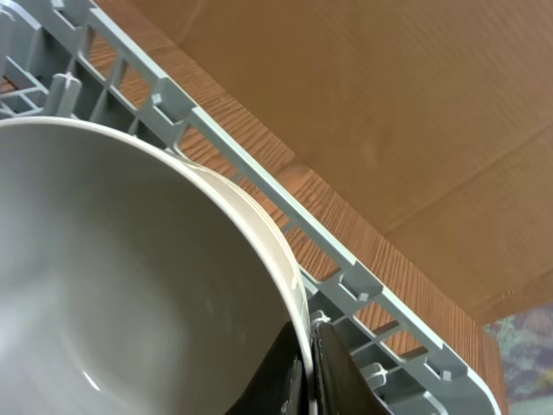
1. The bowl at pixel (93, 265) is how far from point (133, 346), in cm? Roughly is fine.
Approximately 3 centimetres.
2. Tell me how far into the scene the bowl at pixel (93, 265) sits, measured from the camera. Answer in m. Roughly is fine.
The bowl at pixel (93, 265) sits about 0.14 metres away.
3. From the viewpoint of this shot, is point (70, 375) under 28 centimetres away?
yes
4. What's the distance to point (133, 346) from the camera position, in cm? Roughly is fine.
Roughly 14 centimetres.
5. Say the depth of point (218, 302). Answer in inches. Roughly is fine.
It's 5 inches away.
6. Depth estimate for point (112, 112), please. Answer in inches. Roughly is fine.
Roughly 12 inches from the viewpoint.
